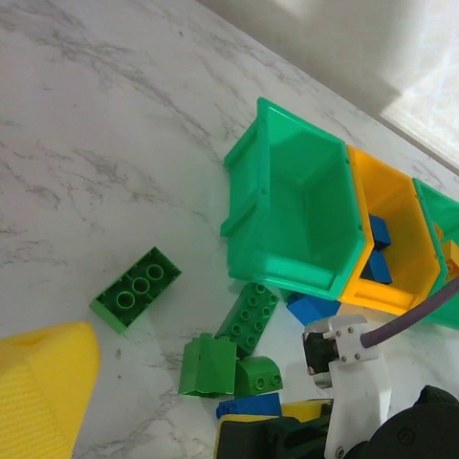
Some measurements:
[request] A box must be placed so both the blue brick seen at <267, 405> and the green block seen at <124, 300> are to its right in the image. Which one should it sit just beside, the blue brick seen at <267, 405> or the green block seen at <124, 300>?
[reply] the green block
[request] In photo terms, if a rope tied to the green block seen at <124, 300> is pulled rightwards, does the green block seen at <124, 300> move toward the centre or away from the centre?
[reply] toward the centre
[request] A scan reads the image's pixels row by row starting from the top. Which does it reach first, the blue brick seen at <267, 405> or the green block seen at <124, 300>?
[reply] the green block
